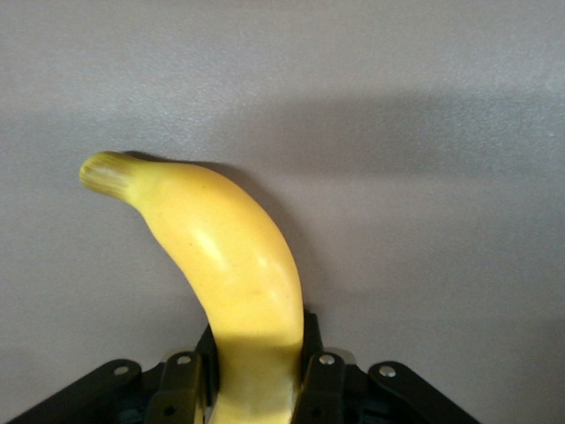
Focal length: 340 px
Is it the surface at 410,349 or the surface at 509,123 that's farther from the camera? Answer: The surface at 410,349.
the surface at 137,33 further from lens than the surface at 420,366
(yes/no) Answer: No.
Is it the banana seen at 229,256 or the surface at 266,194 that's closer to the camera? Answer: The banana seen at 229,256.
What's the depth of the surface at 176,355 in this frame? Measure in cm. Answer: Roughly 12.0 cm.
